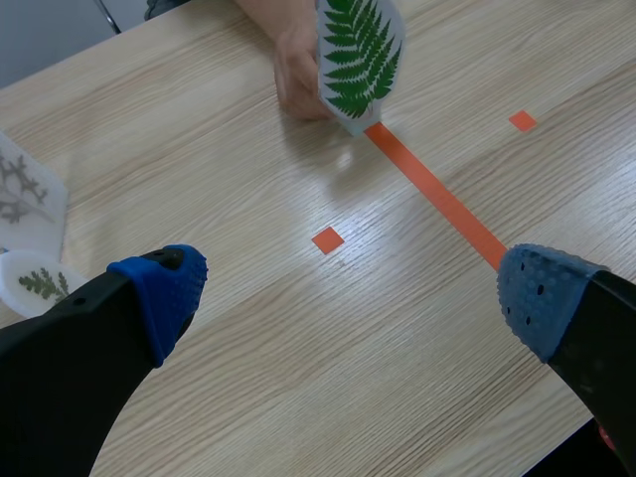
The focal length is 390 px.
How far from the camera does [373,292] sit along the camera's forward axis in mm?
307

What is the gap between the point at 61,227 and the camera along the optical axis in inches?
14.03

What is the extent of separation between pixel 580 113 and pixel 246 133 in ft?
1.032

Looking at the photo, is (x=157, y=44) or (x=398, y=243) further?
(x=157, y=44)

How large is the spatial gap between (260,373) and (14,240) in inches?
8.59

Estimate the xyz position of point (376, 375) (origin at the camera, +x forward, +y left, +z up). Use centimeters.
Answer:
(28.1, -3.9, -9.3)

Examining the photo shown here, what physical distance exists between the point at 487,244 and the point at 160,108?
1.171 feet

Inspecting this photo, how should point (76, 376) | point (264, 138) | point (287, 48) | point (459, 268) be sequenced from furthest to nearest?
1. point (264, 138)
2. point (287, 48)
3. point (459, 268)
4. point (76, 376)

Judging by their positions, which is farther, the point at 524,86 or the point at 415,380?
the point at 524,86

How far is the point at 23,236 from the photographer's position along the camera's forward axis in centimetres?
31.1

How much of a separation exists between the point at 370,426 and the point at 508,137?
0.275 m

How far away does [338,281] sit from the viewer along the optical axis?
314mm

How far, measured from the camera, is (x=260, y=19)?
1.395 ft

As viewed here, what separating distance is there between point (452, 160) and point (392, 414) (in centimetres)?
22.0

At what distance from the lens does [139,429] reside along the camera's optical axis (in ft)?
0.932

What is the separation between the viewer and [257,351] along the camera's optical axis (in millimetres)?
298

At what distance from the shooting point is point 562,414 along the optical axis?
0.257 metres

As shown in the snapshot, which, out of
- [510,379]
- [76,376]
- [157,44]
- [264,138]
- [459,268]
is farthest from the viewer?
[157,44]

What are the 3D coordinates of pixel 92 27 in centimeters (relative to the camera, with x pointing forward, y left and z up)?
(82.3, 48.7, 46.6)

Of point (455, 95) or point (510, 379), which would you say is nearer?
point (510, 379)

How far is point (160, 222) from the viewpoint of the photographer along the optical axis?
358 mm

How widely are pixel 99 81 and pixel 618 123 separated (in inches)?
21.25

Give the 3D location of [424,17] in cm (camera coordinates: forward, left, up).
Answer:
(43.0, -11.5, 25.4)
